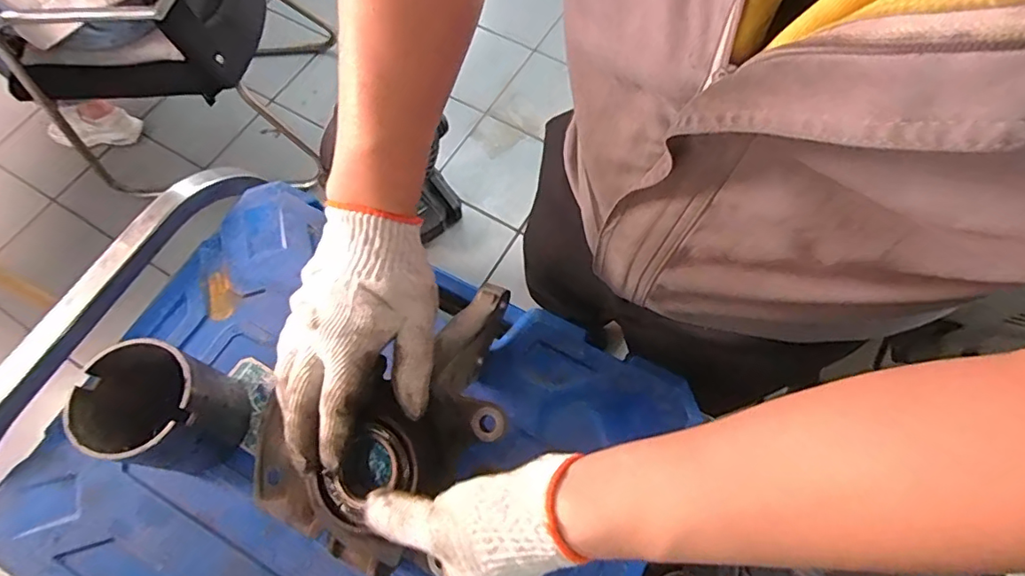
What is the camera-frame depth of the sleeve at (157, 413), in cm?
42.6
